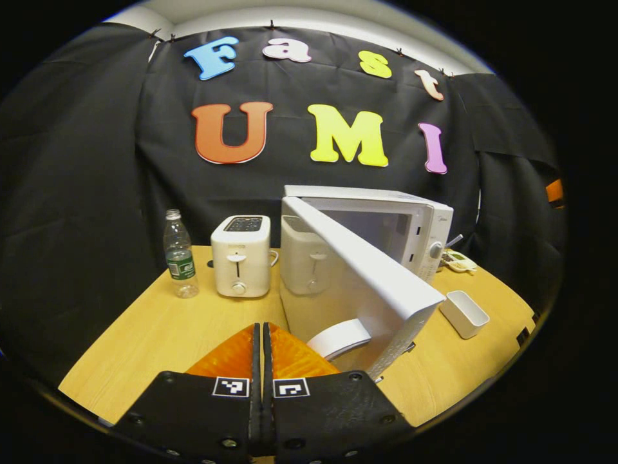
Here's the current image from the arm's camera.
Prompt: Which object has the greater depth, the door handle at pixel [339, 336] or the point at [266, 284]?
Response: The point at [266, 284].

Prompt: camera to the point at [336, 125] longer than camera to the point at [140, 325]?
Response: Yes.

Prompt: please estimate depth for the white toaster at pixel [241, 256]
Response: 39.8 cm.

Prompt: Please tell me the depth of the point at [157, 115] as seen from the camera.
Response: 54.1 cm.

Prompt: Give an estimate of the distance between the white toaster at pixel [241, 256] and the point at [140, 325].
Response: 28.1 cm.

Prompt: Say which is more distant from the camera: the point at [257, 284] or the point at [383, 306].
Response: The point at [257, 284].

